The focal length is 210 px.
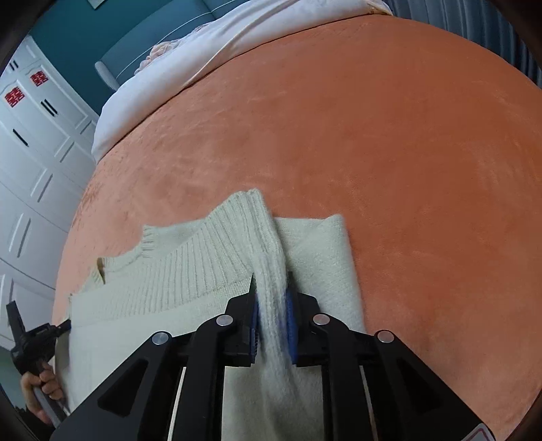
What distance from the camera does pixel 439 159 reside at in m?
0.142

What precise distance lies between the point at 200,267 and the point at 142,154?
0.432 meters

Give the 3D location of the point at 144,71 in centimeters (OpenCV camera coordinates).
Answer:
(-62.3, -75.9, 64.6)

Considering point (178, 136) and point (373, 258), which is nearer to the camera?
point (373, 258)

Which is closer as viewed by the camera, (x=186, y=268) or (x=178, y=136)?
(x=186, y=268)

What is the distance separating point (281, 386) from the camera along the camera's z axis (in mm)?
91

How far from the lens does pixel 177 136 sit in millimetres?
364

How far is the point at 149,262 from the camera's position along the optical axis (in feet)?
0.683

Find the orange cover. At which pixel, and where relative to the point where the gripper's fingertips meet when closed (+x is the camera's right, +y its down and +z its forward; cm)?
(373, 136), offset (10.1, -13.1, 5.2)

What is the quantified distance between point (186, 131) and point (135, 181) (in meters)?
0.148

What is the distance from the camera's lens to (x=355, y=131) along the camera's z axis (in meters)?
0.193

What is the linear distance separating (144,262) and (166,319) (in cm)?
8.9

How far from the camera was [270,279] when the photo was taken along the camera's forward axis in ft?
0.400

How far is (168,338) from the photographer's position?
0.064 meters

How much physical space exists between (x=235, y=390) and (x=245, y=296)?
70 millimetres

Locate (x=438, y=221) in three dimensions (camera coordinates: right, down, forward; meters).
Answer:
(0.126, -0.006, 0.122)

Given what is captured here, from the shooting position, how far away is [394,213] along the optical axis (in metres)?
0.140
